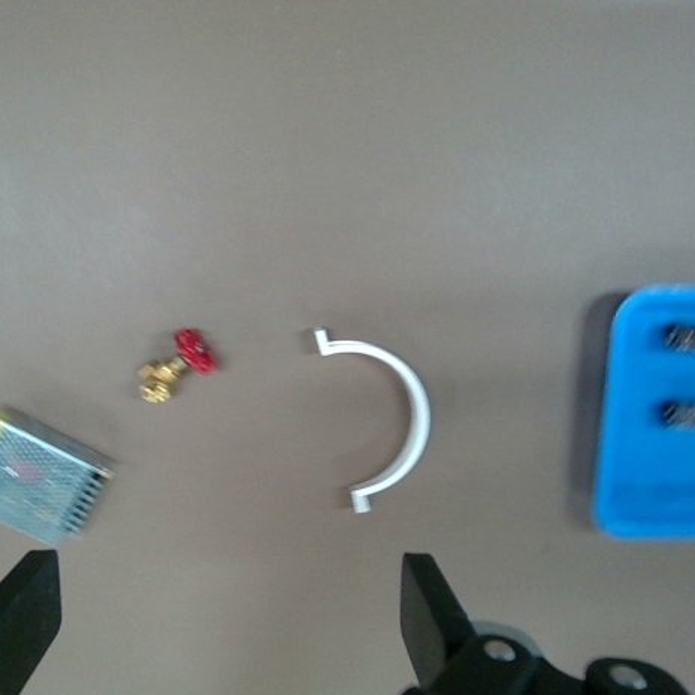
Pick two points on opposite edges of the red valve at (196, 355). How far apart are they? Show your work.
Actual size ≈ 5.0 cm
Edge pixels: (180, 330), (208, 373)
Size in the image = √((208 - 180)² + (373 - 330)²) = 51 px
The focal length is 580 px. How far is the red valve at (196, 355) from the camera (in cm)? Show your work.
Distance = focal length × actual size / size in the image = 580 × 5.0 / 51 = 56.9 cm
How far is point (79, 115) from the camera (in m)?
0.553
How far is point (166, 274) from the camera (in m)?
0.581
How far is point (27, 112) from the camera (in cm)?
55.2
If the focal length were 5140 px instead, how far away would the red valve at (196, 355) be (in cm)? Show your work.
Distance = focal length × actual size / size in the image = 5140 × 5.0 / 51 = 503.9 cm
